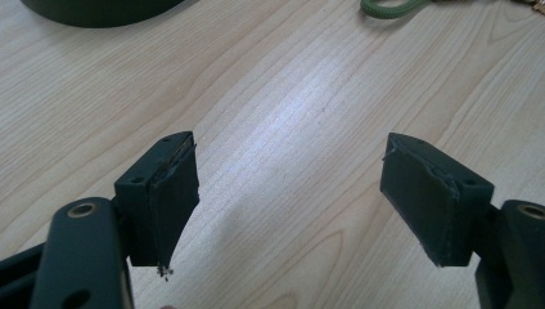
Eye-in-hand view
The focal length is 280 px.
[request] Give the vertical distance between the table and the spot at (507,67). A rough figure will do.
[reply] It's 0 mm up.
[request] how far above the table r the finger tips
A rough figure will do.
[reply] I'd estimate 51 mm.
